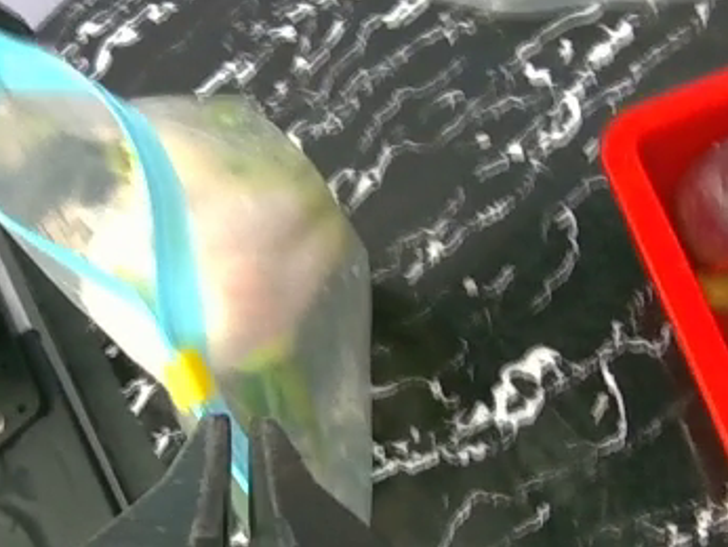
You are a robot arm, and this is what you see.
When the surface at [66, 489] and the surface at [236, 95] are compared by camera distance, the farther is the surface at [236, 95].
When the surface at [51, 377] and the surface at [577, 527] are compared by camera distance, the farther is the surface at [51, 377].
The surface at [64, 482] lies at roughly 0.476 metres from the camera.
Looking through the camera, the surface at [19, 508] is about 0.478 metres away.
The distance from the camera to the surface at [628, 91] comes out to 0.461 metres.
